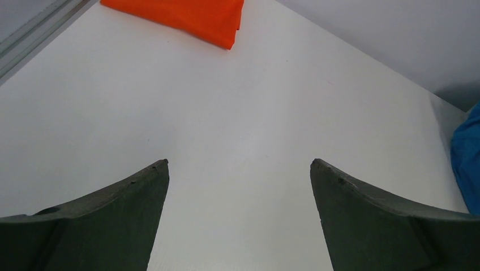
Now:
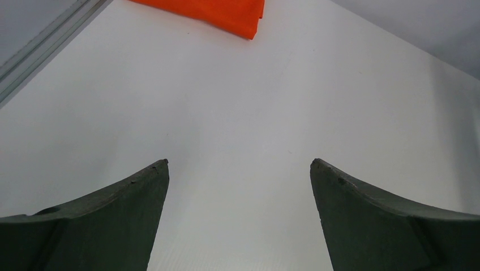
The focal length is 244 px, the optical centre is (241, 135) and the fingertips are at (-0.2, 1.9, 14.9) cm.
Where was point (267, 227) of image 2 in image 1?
[251, 229]
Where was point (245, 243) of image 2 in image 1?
[229, 245]
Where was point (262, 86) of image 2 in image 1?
[240, 93]
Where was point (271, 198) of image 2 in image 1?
[255, 200]
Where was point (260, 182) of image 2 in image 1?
[243, 184]
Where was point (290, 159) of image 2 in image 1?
[271, 162]
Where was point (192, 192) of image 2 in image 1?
[174, 194]
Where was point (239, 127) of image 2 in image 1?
[219, 132]
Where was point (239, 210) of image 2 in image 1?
[222, 212]
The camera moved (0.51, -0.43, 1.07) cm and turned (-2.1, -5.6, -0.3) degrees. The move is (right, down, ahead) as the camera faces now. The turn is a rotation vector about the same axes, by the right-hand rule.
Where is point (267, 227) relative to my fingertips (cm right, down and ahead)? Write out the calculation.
Match in image 1: (251, 229)
Lens distortion: small
With the camera's turn undone = (251, 229) rotated by (2.1, 5.6, 0.3) degrees = (274, 220)
Shift in x = 274 - 267 = 7 px, too small to triangulate
Depth by eye ≈ 30.7 cm
Right of the camera = (x - centre x) · depth / focal length = (267 - 241) · 30.7 / 244 = 3.3 cm
Down from the camera = (y - centre y) · depth / focal length = (227 - 135) · 30.7 / 244 = 11.6 cm
Offset = (right, down, depth) - fingertips = (3.3, 11.6, 30.7) - (-0.2, 1.9, 14.9) = (3.5, 9.7, 15.8) cm
Between the fingers? no
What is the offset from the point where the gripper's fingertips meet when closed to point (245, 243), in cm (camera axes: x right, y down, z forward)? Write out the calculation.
Match in image 1: (229, 245)
Lens distortion: small
With the camera's turn undone = (229, 245) rotated by (2.1, 5.6, 0.3) degrees = (252, 234)
Shift in y = 234 - 243 = -9 px, too small to triangulate
Depth by eye ≈ 29.2 cm
Right of the camera = (x - centre x) · depth / focal length = (245 - 241) · 29.2 / 244 = 0.5 cm
Down from the camera = (y - centre y) · depth / focal length = (243 - 135) · 29.2 / 244 = 12.9 cm
Offset = (right, down, depth) - fingertips = (0.5, 12.9, 29.2) - (-0.2, 1.9, 14.9) = (0.7, 11.0, 14.3) cm
Between the fingers? no
